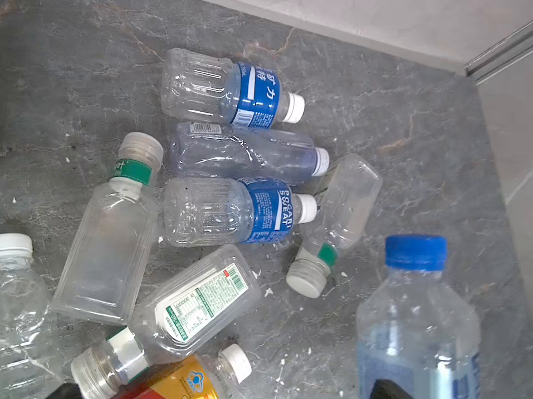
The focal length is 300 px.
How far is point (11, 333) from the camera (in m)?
0.247
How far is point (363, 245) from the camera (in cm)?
40.3
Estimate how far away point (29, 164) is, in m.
0.277
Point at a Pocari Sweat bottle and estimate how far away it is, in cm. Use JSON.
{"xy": [215, 90], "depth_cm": 29.8}
